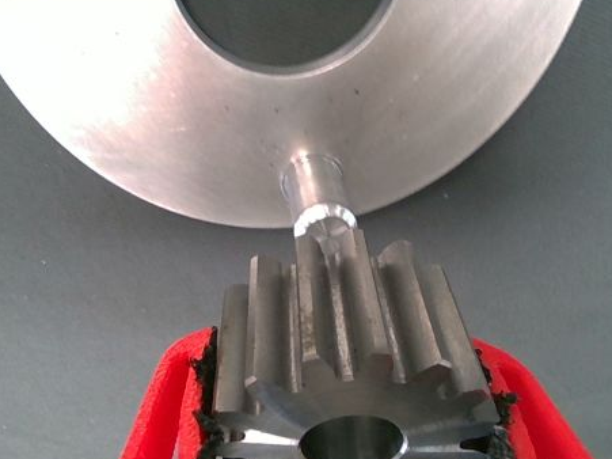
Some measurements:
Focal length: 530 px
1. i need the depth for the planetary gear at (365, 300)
Approximately 0.074 m.
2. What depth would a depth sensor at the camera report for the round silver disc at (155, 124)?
Approximately 0.127 m.
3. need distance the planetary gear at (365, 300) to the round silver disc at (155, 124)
Approximately 0.078 m.
